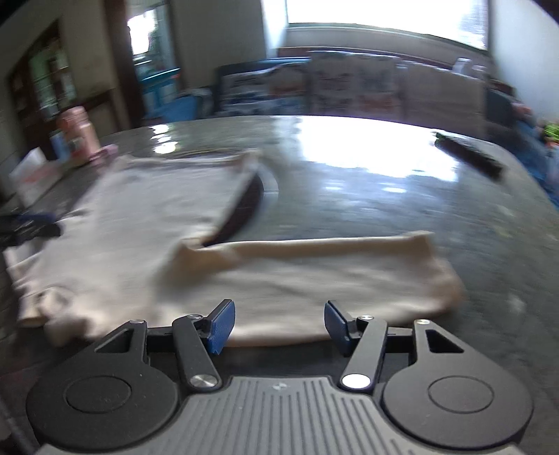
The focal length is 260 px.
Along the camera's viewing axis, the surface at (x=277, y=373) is 152 millimetres out.
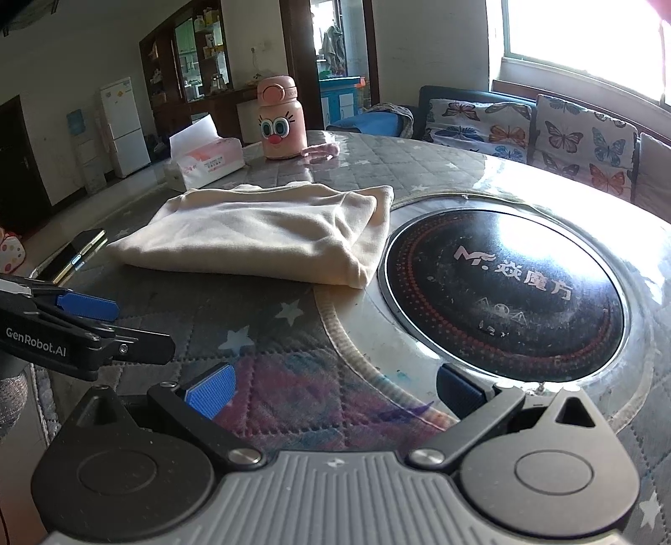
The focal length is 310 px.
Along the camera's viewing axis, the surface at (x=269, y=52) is 2134 millimetres out.
